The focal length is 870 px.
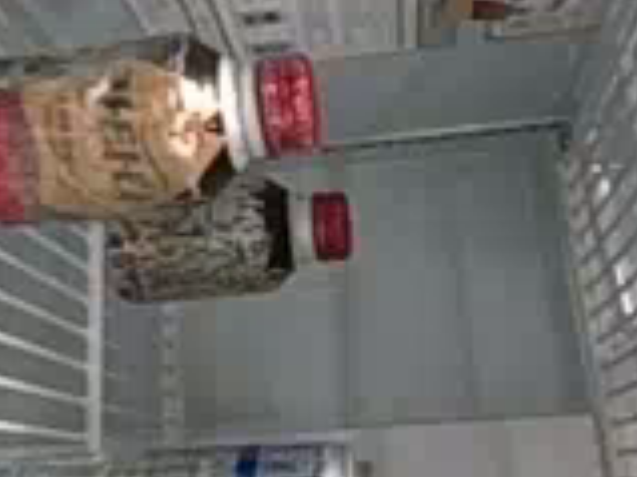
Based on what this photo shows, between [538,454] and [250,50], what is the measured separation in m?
0.309

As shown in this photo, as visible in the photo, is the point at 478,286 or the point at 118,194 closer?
the point at 118,194

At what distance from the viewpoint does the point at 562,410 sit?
587mm

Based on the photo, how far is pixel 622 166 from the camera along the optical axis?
46.2 cm

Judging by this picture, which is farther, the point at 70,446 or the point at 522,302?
the point at 522,302

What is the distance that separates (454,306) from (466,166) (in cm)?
10.0

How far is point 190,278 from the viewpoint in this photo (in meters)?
0.459

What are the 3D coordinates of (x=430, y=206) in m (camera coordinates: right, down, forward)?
(0.078, -0.024, 0.626)

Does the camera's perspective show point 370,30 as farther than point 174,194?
Yes

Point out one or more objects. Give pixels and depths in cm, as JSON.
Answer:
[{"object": "back bottle", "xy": [198, 246], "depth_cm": 45.2}]

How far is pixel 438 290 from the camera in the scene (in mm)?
613

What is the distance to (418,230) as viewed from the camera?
24.53 inches

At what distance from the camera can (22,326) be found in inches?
15.65

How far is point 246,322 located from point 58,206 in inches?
12.60

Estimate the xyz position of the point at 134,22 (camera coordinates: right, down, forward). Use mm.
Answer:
(-94, -110, 430)

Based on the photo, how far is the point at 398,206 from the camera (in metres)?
0.628

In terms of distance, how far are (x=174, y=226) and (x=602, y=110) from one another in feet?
0.809

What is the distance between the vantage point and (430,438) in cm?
57.7
